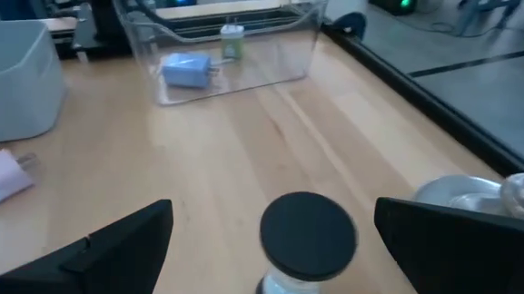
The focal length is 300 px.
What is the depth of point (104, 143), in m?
0.33
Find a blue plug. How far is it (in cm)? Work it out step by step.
Location: (184, 67)
Edge pixels: (161, 70), (209, 70)
Span in the image = 209 - 161 = 48 px
Actual span ~ 6.0 cm
Depth = focal length * actual span / span in the image = 300 * 6.0 / 48 = 37.5 cm
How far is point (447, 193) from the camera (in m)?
0.24
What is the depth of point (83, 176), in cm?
29.3
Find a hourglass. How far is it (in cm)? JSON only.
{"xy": [307, 245], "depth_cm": 13.5}
